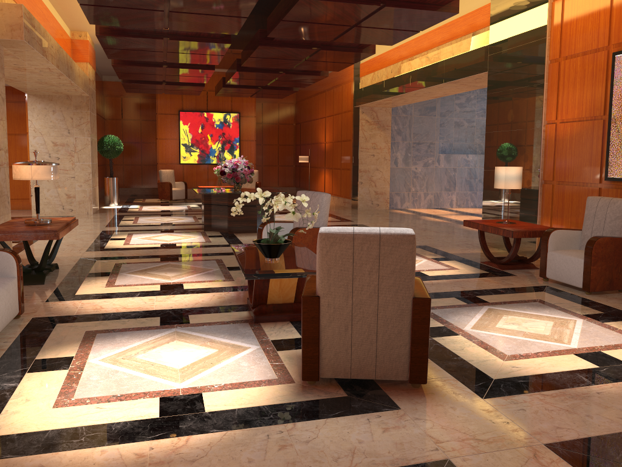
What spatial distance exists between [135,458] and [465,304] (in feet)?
11.4

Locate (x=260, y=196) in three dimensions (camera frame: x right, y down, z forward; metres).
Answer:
(-0.42, -0.13, 4.40)

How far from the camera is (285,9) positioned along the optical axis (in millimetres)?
7320

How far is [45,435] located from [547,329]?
362 centimetres

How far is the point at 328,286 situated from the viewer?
306cm

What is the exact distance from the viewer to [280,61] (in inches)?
425

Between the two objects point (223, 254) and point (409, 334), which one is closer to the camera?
point (409, 334)

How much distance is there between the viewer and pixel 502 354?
148 inches

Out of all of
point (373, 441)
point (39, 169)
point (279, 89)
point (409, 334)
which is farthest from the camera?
point (279, 89)

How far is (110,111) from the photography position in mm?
18972

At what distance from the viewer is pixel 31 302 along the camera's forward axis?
4980 mm

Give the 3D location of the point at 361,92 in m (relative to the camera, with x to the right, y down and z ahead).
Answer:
(1.29, -3.05, 13.80)

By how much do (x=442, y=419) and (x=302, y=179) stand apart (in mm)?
17283

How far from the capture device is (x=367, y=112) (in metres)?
14.2

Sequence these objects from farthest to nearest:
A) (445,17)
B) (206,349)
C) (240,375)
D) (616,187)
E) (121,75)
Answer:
(121,75) → (445,17) → (616,187) → (206,349) → (240,375)

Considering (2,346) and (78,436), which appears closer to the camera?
(78,436)

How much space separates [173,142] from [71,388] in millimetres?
15084

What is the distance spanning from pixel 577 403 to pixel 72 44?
12.5 meters

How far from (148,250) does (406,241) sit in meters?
5.69

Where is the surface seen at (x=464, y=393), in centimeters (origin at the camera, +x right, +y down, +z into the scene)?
(90, 105, 313)

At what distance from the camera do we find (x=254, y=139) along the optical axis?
1822cm

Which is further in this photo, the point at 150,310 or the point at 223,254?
the point at 223,254

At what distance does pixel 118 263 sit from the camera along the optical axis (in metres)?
6.85
